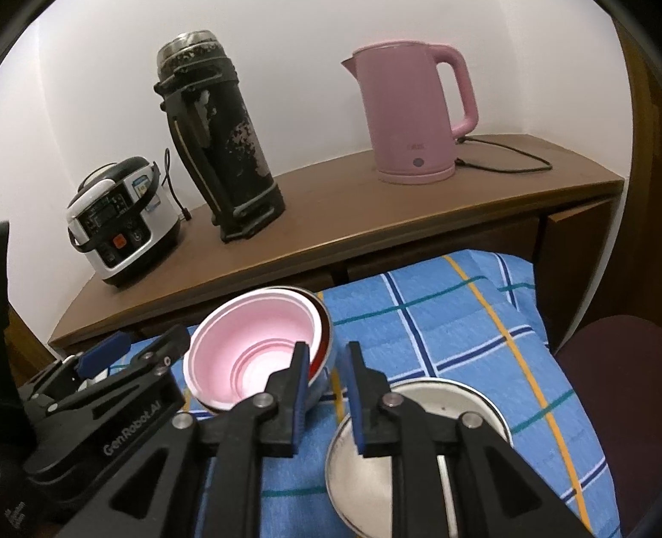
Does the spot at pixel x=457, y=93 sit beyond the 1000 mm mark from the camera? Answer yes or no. no
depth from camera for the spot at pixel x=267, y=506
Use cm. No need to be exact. 13 cm
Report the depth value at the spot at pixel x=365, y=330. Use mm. 242 mm
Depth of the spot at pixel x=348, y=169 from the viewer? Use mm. 514 mm
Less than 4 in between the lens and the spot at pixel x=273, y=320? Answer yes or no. no
